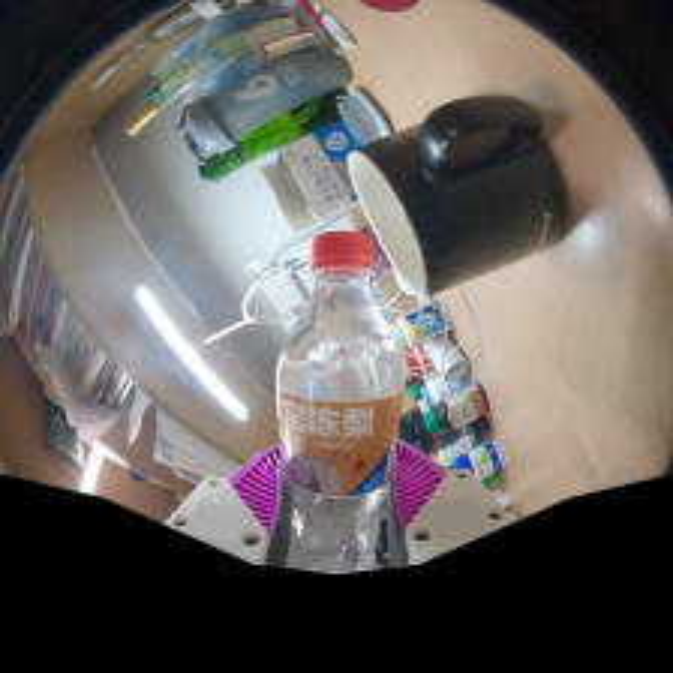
Q: How much farther than the point at 506,292 is the point at 229,211 from the camera? Roughly is fine.
A: 0.33 m
Q: How much farther than the point at 464,392 is the point at 175,217 from the camera? Roughly is fine.
A: 0.12 m
Q: How much farther than the point at 325,133 is the point at 494,413 from the camera? Roughly is fine.
A: 0.07 m
Q: Along the viewing direction, how far away is the point at 497,145? Roughly is fine.
A: 0.07 m
Q: What is the direct line distance between the point at 497,145 and the point at 325,133? Roughly is fine.
A: 0.31 m
